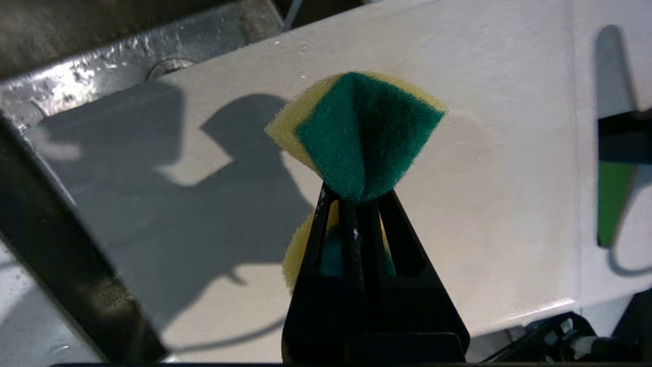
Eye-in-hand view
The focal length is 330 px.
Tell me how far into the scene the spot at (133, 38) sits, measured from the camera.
Depth: 54.8 cm.

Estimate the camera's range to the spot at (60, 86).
That's 49.9 cm.

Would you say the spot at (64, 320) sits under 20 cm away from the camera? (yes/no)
no

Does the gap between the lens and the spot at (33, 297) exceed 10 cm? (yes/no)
yes

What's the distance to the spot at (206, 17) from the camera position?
Roughly 59.8 cm.

